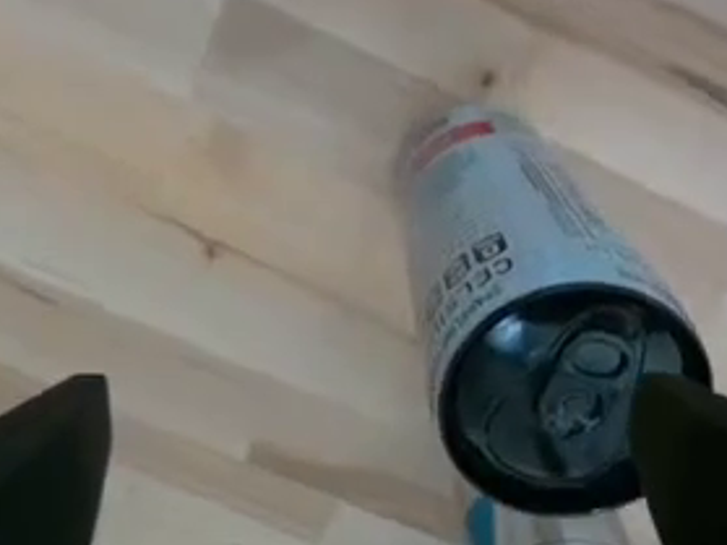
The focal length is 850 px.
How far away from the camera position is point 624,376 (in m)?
0.171

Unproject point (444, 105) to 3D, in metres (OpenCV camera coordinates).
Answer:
(0.028, -0.059, 0.303)

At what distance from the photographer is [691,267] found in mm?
329

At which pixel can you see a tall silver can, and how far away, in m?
[535,319], 0.165 m

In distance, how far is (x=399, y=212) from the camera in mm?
319

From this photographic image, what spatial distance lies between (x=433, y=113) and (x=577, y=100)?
0.164 feet

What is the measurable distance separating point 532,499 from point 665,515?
0.085 metres

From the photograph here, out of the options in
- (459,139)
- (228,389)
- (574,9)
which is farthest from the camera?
(228,389)

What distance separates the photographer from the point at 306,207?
0.317 m

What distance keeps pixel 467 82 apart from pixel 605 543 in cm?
15.8

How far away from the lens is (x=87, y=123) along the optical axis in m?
0.303

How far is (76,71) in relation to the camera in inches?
11.62

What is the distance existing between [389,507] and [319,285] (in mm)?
112

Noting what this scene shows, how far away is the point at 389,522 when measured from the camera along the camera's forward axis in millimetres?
379

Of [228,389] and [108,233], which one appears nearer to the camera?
[108,233]

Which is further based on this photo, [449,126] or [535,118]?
[535,118]

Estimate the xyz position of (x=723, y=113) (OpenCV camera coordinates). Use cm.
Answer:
(12.6, -5.6, 30.5)

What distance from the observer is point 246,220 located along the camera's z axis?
31.9 centimetres
